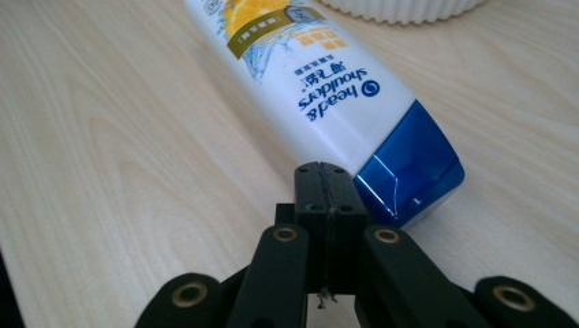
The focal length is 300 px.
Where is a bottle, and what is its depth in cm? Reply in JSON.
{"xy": [350, 120], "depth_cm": 11.2}
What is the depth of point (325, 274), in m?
0.077
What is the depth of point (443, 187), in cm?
10.4
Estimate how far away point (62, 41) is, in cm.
21.5
